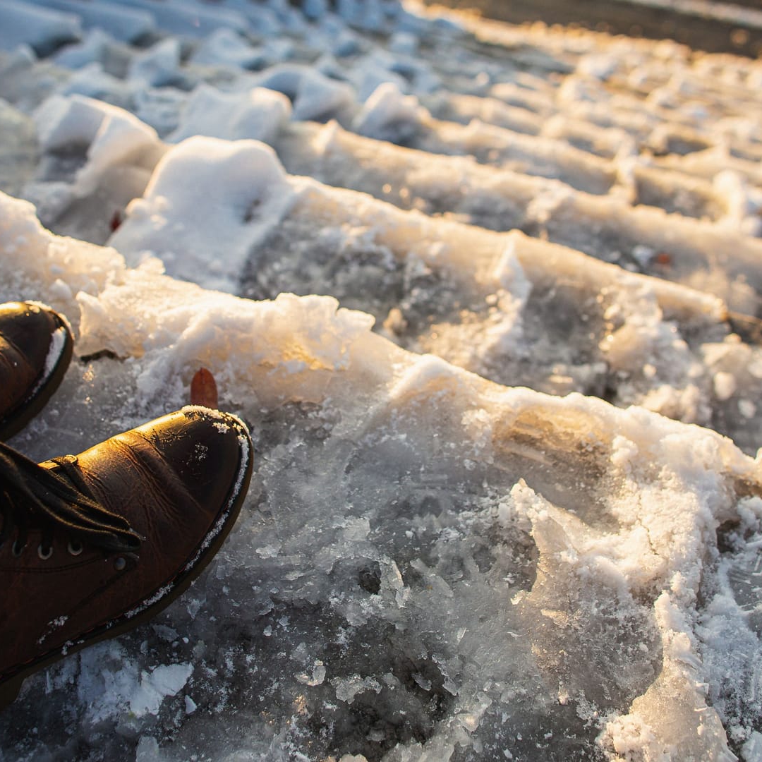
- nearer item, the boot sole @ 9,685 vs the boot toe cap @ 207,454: The boot sole.
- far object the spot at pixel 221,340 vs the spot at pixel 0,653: The spot at pixel 221,340.
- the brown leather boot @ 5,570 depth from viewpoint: 0.38m.
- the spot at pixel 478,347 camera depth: 0.66m.
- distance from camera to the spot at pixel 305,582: 0.46m.
